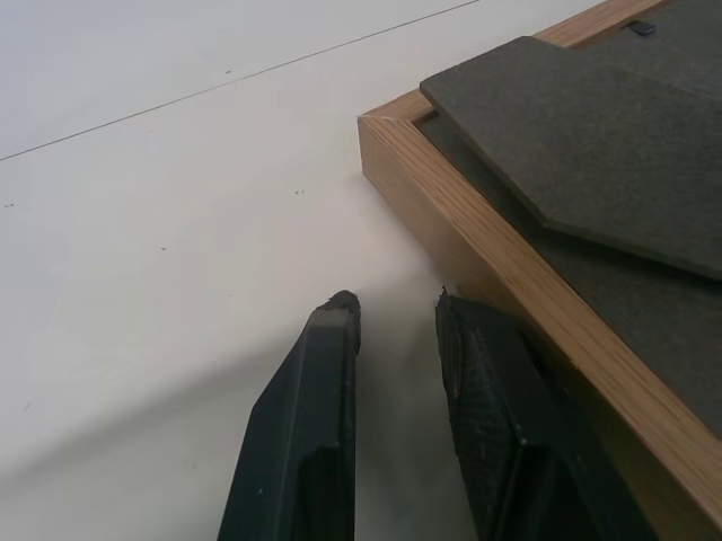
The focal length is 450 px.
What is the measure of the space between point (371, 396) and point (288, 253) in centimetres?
4.4

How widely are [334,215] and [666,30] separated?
4.24 inches

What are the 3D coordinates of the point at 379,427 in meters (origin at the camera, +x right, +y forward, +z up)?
(0.004, 0.091, -0.031)

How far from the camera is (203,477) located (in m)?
0.089

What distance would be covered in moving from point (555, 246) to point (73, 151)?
0.149 meters

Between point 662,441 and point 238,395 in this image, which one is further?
point 238,395

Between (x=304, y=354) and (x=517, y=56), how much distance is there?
8.6cm

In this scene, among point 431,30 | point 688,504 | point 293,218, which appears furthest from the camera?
point 431,30

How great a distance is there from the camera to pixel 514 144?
0.090 meters

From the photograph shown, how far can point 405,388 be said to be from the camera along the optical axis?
9.6 centimetres

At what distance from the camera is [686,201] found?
0.082m

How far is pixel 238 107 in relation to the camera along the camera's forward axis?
0.150m

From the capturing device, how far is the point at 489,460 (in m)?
0.066

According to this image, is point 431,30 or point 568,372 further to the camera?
point 431,30

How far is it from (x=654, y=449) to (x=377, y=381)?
0.051m

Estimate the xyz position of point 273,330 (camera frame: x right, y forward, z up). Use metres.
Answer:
(-0.020, 0.105, -0.013)

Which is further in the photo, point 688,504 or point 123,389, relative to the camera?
point 123,389

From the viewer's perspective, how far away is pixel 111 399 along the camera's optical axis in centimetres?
9.9

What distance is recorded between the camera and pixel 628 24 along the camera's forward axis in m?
0.128

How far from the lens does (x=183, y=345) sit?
0.104 meters

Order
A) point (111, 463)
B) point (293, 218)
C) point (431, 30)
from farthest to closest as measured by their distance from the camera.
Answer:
point (431, 30) > point (293, 218) > point (111, 463)

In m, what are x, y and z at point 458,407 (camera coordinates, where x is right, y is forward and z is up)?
(0.018, 0.081, -0.024)

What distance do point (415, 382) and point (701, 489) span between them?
0.050 m
